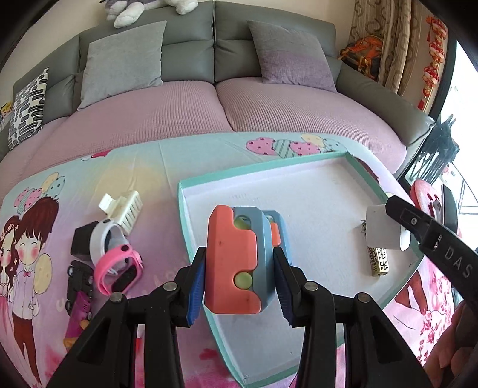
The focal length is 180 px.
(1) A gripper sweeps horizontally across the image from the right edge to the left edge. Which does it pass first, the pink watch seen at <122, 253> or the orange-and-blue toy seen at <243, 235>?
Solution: the orange-and-blue toy
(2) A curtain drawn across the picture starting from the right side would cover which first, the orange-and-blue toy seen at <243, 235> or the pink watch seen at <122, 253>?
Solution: the orange-and-blue toy
